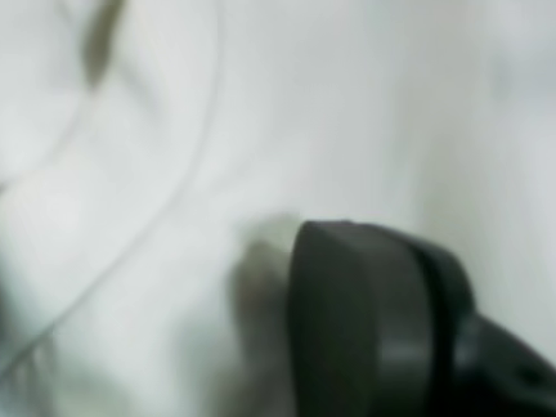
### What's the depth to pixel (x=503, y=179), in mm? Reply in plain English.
Pixel (x=503, y=179) sits 156 millimeters from the camera.

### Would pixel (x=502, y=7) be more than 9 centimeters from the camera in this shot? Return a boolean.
True

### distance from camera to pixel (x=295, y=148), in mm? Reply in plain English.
Pixel (x=295, y=148) is at a depth of 146 millimeters.

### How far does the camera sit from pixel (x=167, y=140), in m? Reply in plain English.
Pixel (x=167, y=140) sits 0.137 meters from the camera.

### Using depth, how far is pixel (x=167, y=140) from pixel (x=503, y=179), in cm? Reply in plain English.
distance from pixel (x=167, y=140) to pixel (x=503, y=179) is roughly 7.0 centimeters

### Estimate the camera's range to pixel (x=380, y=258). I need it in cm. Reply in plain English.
The camera sees pixel (x=380, y=258) at a depth of 8.8 centimeters.

